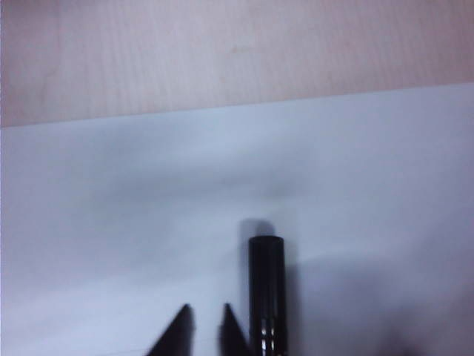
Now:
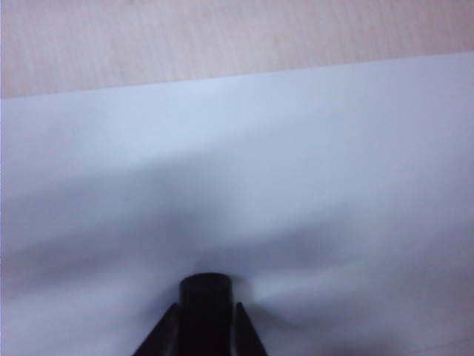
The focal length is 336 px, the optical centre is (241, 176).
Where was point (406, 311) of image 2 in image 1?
[422, 271]
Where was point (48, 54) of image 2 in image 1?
[183, 85]
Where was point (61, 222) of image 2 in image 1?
[185, 194]
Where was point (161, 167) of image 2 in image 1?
[251, 160]
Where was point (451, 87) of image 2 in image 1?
[455, 108]
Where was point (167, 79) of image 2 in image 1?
[257, 101]
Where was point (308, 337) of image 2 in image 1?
[348, 286]
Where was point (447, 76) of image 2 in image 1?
[453, 101]
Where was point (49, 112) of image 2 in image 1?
[182, 122]
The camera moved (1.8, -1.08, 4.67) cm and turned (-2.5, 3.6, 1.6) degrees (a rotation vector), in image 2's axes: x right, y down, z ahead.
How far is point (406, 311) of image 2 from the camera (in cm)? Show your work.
In image 1: (422, 271)
Lens distortion: small
With the camera's turn undone = (422, 271) rotated by (2.5, -3.6, -1.6) degrees = (396, 248)
Disparity in y = 248 - 311 = -63 px
Pixels from centre = 248 - 176 = 72 px
Depth = (focal length · move down - pixels from centre · move ahead) / disparity = (336 · (-1.08) - 72 · 4.67) / (-63) = (-362.88 - 336.24) / (-63) = -699.12 / (-63) = 11.1 cm
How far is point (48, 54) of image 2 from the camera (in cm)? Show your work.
In image 1: (183, 85)
Lens distortion: small
With the camera's turn undone = (183, 85) rotated by (2.5, -3.6, -1.6) degrees = (157, 70)
Disparity in x = 157 - 48 = 109 px
Pixels from centre = 157 - 241 = -84 px
Depth = (focal length · move right - pixels from centre · move ahead) / disparity = (336 · 1.8 - (-84) · 4.67) / 109 = (604.8 - (-392.28)) / 109 = 997.08 / 109 = 9.1 cm
